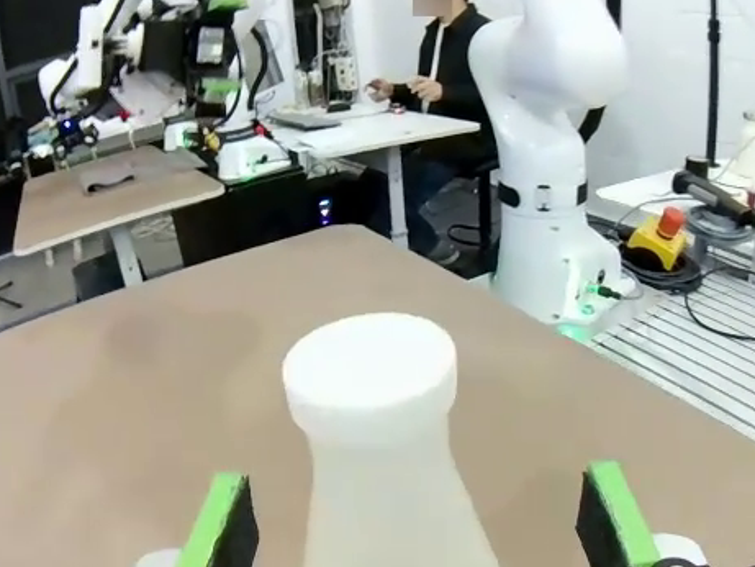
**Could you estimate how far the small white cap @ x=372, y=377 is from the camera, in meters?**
0.159 m.

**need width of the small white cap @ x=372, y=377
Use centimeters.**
4.8 cm.

